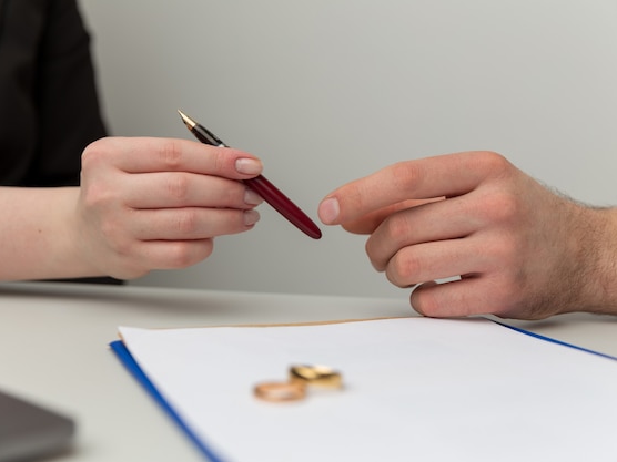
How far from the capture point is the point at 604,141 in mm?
1241

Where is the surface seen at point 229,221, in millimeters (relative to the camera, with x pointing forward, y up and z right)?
(694, 10, -78)

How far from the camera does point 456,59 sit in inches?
50.7

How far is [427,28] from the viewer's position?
4.27ft

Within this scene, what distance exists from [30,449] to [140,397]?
0.43 ft

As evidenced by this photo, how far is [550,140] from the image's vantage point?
1262mm

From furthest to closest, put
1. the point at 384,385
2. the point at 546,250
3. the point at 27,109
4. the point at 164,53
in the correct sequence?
the point at 164,53 → the point at 27,109 → the point at 546,250 → the point at 384,385

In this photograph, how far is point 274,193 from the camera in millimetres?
677

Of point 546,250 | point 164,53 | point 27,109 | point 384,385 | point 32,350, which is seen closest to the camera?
point 384,385

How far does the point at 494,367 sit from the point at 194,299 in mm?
427

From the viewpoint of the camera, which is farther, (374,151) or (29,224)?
(374,151)

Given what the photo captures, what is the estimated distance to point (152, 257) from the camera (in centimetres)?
71

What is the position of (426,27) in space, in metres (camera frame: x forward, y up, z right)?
(1.30, 0.38, 0.22)

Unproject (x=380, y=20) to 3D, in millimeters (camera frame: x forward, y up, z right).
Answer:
(1321, 394, 134)

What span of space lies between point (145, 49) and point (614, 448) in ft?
4.22

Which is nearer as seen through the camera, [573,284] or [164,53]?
[573,284]

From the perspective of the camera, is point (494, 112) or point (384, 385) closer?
point (384, 385)

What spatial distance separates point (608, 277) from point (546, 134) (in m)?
0.54

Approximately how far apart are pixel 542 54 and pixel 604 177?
24cm

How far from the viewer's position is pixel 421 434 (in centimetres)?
40

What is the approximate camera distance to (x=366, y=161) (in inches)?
53.3

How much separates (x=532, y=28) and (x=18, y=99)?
90cm

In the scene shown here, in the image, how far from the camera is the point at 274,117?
1.38 metres
